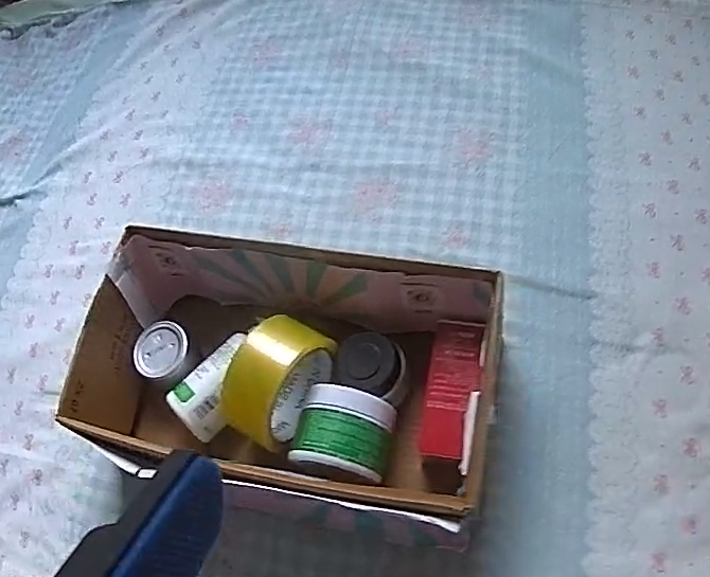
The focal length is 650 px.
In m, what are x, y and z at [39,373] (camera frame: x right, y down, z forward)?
(-0.319, 0.083, 0.592)

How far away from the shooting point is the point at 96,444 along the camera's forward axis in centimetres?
44.2

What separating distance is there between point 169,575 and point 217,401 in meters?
0.406

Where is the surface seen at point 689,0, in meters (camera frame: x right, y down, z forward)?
(0.383, -0.348, 0.643)

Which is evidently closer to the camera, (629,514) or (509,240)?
(629,514)

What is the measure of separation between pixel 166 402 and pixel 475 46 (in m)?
0.486

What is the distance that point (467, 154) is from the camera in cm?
60.6

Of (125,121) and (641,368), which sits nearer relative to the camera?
(641,368)

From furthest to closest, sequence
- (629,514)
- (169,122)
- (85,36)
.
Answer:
1. (85,36)
2. (169,122)
3. (629,514)

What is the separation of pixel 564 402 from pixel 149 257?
362mm

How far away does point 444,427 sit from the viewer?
0.450m

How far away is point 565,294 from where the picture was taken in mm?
516

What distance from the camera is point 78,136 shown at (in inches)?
29.52

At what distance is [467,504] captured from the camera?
0.366m

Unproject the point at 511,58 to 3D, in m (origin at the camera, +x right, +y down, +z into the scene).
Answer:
(0.162, -0.249, 0.656)

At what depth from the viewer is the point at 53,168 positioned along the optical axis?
0.731m

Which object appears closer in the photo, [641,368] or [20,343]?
[641,368]

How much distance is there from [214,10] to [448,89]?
369mm

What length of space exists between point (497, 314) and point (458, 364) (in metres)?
0.066

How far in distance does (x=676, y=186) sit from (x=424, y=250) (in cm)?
24.1

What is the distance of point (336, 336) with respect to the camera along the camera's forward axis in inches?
21.46

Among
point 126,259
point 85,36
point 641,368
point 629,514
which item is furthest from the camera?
point 85,36

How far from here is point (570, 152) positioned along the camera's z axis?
0.581 m
